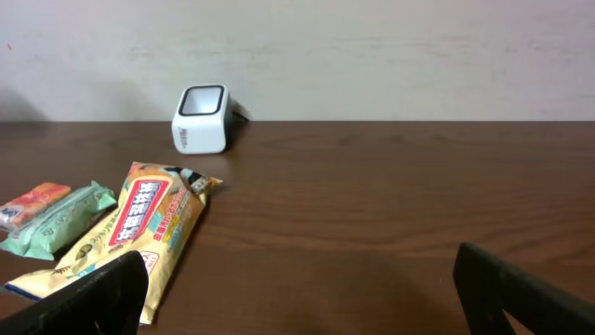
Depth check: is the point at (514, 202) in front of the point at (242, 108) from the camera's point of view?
yes
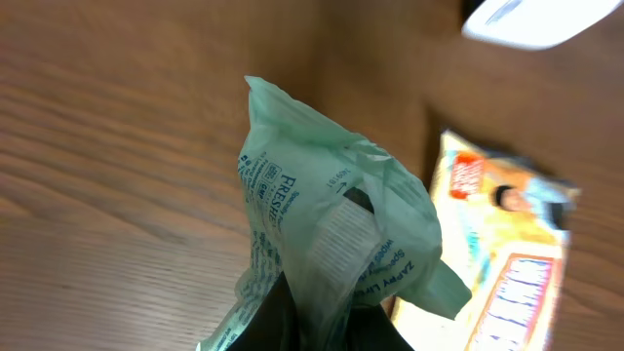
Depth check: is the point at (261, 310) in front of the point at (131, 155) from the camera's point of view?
yes
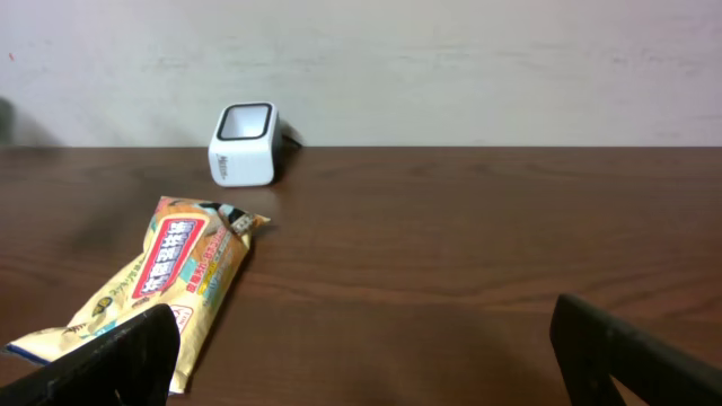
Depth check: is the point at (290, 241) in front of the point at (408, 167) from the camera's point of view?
yes
